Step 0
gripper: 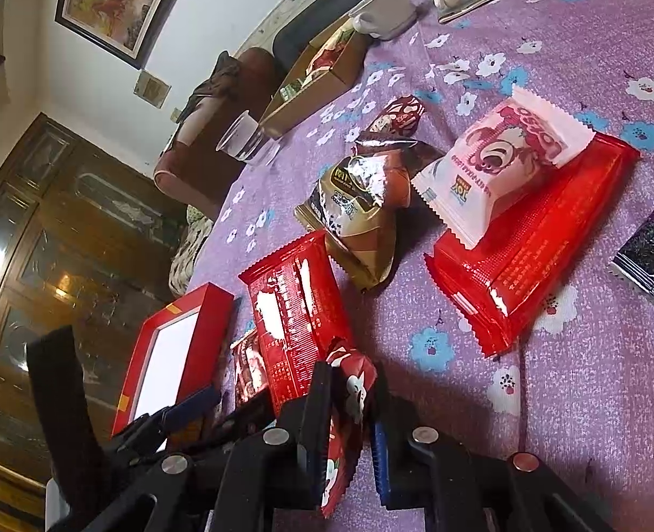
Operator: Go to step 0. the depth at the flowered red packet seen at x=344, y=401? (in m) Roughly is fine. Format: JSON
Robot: {"result_m": 0.10}
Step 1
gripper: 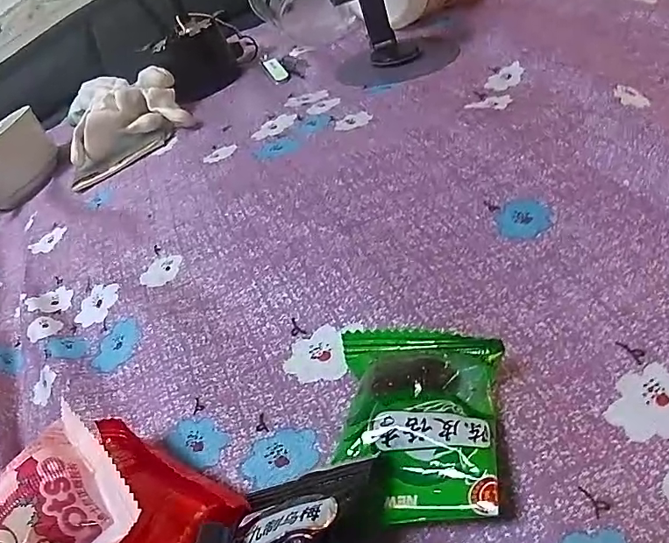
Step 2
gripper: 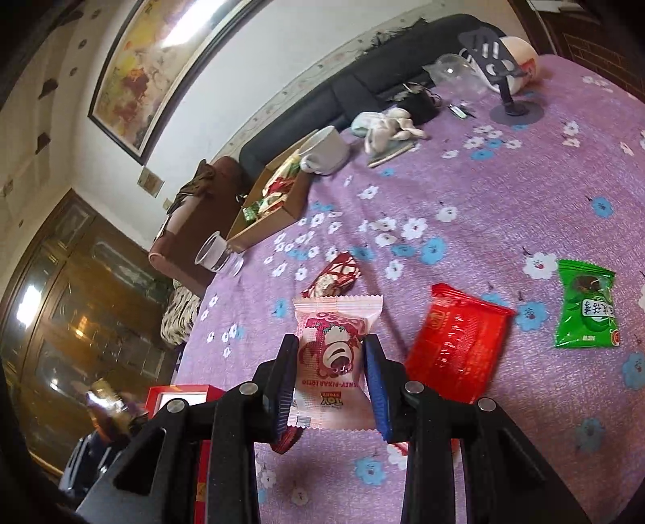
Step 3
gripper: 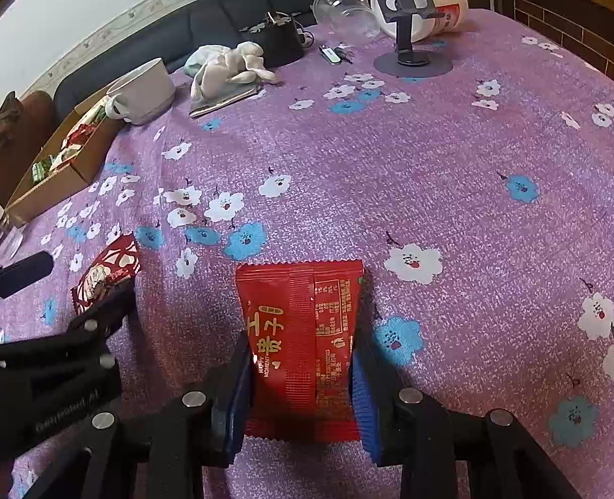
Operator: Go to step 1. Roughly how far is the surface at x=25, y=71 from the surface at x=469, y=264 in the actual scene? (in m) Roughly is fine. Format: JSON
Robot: {"result_m": 1.44}
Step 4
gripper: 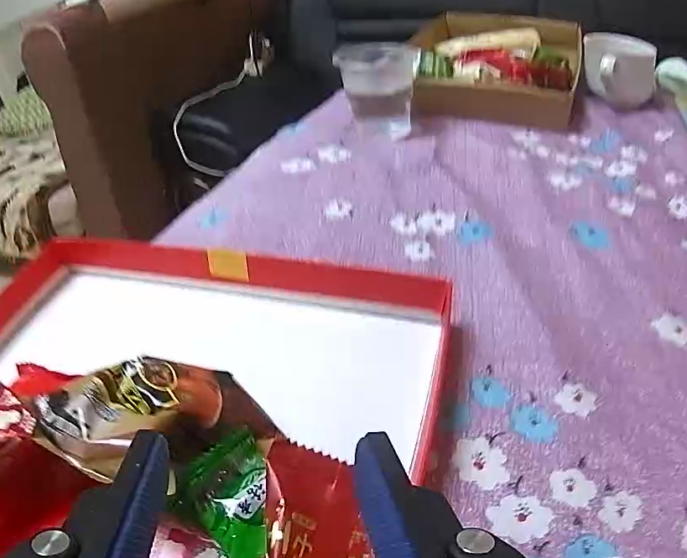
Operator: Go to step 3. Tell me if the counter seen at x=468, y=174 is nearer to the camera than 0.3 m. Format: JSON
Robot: {"result": true}
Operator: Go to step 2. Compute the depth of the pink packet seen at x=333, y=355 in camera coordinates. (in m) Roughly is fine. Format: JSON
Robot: {"result_m": 0.11}
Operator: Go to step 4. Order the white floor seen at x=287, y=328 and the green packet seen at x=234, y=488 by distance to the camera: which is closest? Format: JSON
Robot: {"result": "green packet"}
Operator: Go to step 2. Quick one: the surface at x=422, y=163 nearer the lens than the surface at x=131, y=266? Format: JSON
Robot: {"result": true}
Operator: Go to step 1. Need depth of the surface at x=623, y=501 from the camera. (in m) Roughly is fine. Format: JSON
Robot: {"result_m": 0.10}
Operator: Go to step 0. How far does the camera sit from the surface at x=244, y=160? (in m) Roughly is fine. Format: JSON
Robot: {"result_m": 0.47}
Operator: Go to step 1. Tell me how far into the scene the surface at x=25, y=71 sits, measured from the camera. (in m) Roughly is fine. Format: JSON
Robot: {"result_m": 1.21}
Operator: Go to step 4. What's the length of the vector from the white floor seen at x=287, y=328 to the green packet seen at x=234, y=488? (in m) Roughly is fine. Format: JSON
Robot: {"result_m": 0.11}
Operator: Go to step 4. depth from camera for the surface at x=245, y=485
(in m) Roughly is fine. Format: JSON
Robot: {"result_m": 0.17}
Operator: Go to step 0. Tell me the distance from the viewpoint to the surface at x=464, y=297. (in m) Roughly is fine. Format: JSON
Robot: {"result_m": 0.12}
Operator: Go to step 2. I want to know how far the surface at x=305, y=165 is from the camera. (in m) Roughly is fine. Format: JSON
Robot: {"result_m": 0.38}
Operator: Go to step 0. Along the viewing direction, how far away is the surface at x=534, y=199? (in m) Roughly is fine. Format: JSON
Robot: {"result_m": 0.11}
